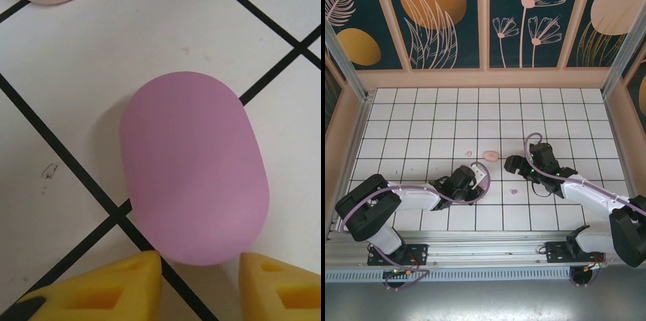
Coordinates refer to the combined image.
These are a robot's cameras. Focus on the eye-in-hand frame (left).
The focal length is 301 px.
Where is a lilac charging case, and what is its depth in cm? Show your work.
Location: (194, 167)
Opposite edges: (174, 73), (214, 264)
Size in pixels = √((214 - 174)² + (264 - 73)²) = 195 px
True size ≈ 6.0 cm
Depth = focal length × true size / size in pixels = 301 × 6.0 / 195 = 9.3 cm
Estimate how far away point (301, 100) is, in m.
0.12
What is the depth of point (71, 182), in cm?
11.0
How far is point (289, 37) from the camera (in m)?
0.13
